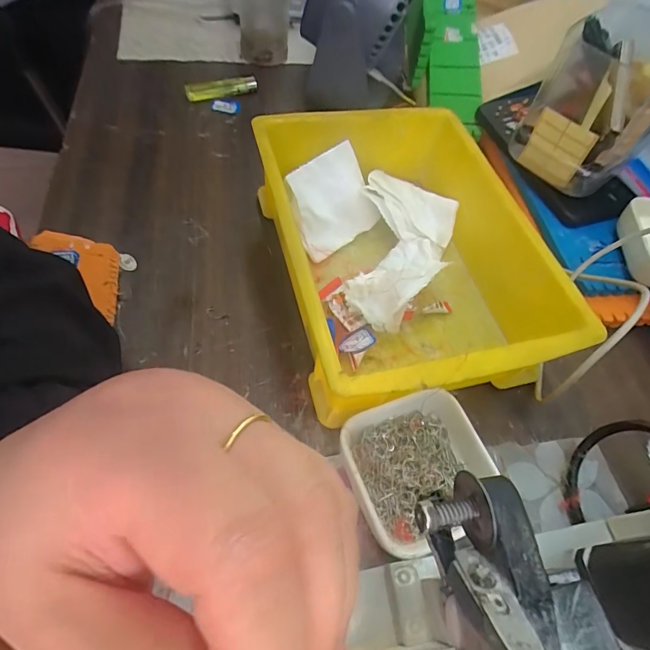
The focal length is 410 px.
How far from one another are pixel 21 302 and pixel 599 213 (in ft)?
1.448

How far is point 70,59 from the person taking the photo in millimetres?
534

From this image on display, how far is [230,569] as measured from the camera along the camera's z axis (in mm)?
70

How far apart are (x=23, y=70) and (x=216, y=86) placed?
370 millimetres

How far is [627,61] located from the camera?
0.325m

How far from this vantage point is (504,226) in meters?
0.320

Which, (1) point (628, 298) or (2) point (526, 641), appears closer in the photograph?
(2) point (526, 641)

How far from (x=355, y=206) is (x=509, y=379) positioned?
0.611 feet

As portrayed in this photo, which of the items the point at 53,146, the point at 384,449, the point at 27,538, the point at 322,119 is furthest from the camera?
the point at 53,146

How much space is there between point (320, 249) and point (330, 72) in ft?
0.935

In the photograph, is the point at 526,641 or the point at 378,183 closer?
the point at 526,641

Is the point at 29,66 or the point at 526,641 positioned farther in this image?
the point at 29,66

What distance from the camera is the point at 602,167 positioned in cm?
35.2

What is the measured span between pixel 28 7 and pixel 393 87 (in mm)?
491

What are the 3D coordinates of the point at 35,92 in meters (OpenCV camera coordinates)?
(-0.444, -0.357, 0.634)

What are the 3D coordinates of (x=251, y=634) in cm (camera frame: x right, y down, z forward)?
(-1.2, 5.3, 7.1)

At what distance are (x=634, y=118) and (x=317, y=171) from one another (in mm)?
251

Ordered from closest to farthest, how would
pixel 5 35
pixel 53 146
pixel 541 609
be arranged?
1. pixel 541 609
2. pixel 5 35
3. pixel 53 146

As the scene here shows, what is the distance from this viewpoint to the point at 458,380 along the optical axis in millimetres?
227

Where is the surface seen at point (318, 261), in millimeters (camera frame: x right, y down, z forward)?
(-6, -53, 346)

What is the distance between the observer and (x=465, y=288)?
0.358 metres

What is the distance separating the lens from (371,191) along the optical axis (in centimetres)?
35.5

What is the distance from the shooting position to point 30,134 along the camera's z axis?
2.366 ft
